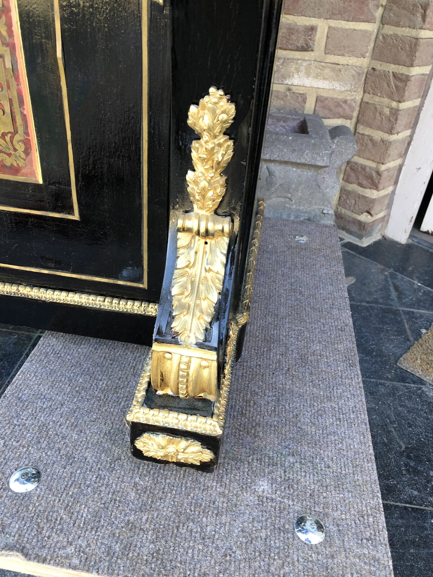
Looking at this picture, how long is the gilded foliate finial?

127 mm

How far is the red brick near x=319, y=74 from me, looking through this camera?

1370 mm

